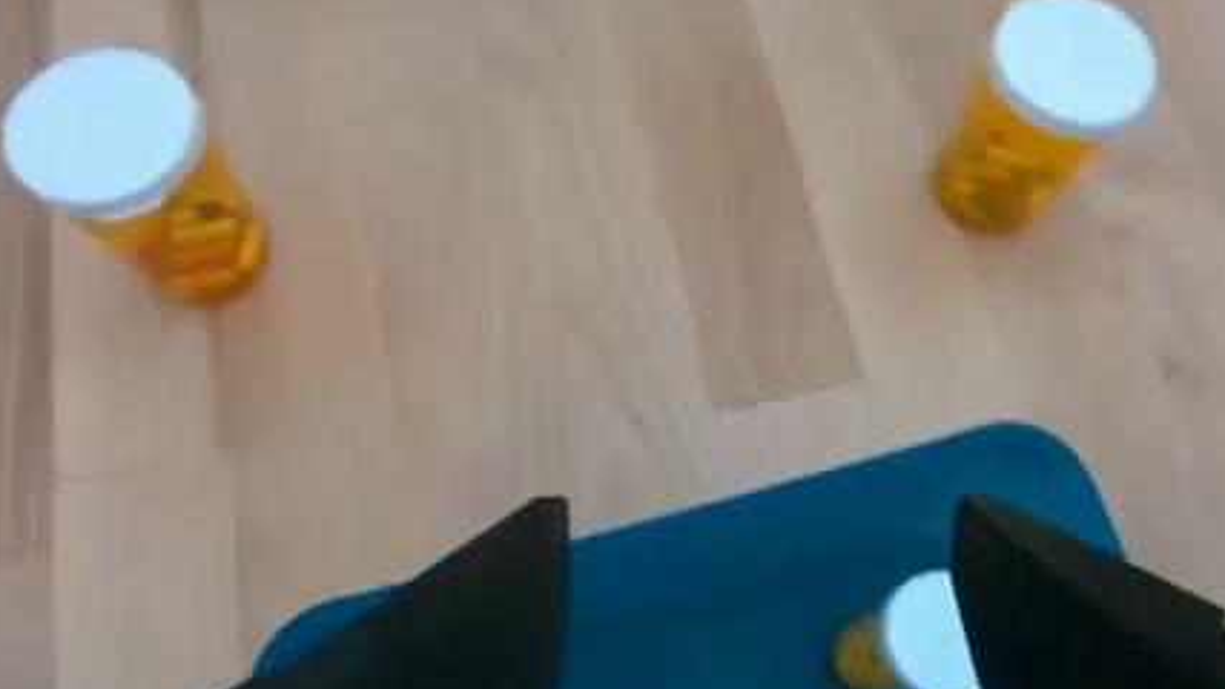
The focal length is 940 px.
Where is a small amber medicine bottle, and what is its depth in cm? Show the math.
Location: (113, 153)
Opposite edges: (99, 236), (200, 100)
Apparent size = √((200 - 99)² + (236 - 100)²) = 169 px
Real size ≈ 4.1 cm
Distance from the camera = focal length × real size / apparent size = 940 × 4.1 / 169 = 22.8 cm
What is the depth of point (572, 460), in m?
0.269
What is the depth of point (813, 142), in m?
0.313
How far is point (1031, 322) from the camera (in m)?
0.294
